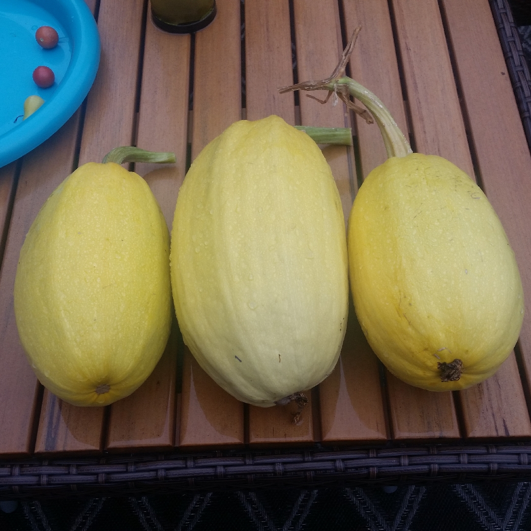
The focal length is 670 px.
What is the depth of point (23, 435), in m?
0.556
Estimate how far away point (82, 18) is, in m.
0.734
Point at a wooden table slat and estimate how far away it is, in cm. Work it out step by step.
Location: (164, 184)
Edges: (145, 445), (148, 12)
Size in the image = √((148 − 145)² + (445 − 12)²) = 433 px
True size ≈ 43.5 cm
Distance = focal length × true size ÷ size in the image = 670 × 43.5 ÷ 433 = 67.3 cm
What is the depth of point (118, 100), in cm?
72.5
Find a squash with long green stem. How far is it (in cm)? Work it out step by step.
Location: (428, 262)
Edges: (349, 44), (471, 384)
Size in the image = √((471 − 349)² + (384 − 44)²) = 361 px
True size ≈ 27.2 cm
Distance = focal length × true size ÷ size in the image = 670 × 27.2 ÷ 361 = 50.5 cm
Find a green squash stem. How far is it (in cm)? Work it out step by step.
Location: (364, 97)
Edges: (331, 75), (412, 152)
Size in the image = √((412 − 331)² + (152 − 75)²) = 112 px
True size ≈ 9.9 cm
Distance = focal length × true size ÷ size in the image = 670 × 9.9 ÷ 112 = 59.2 cm
